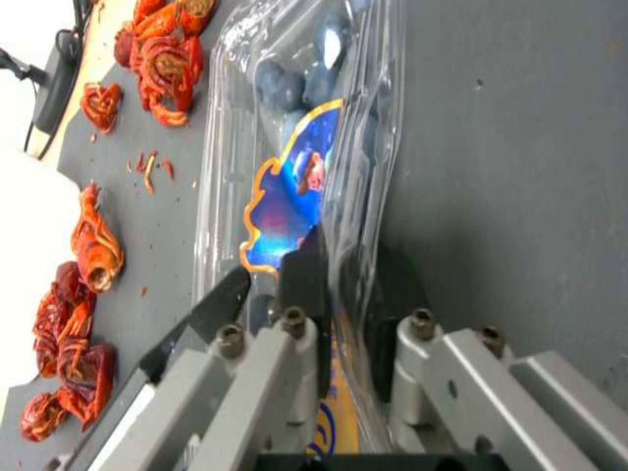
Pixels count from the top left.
What's the camera's distance to the spot at pixel (496, 95)? Roughly is fine.
roughly 4 in
Distance of the spot at pixel (113, 221) from camera < 6 in? Reply YES or NO.
NO
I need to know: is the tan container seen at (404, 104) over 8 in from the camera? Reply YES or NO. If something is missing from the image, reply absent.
absent
